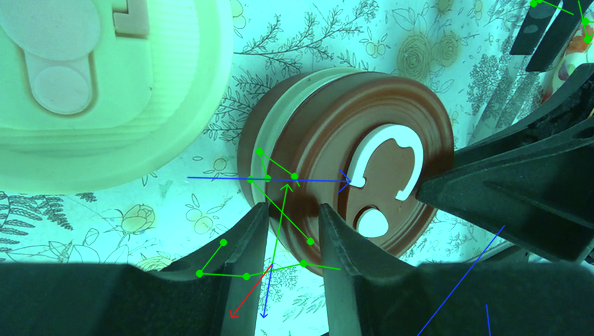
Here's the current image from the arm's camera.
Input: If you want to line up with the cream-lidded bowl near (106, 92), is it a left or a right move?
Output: left
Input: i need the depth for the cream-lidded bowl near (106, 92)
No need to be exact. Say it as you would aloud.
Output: four inches
